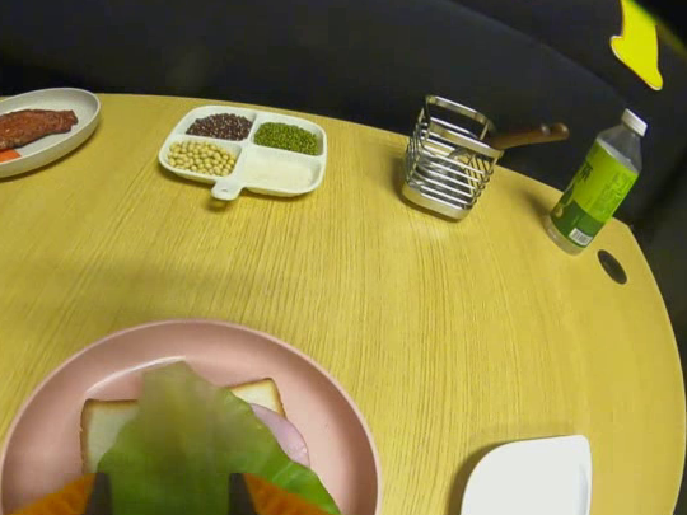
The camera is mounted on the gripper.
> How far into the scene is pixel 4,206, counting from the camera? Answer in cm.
30.4 cm
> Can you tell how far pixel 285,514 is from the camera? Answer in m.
0.103 m
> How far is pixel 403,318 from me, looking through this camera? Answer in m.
0.321 m
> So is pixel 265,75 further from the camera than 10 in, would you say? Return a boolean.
true
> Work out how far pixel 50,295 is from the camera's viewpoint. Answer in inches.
9.8 in
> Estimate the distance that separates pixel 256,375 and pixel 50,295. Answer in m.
0.171 m
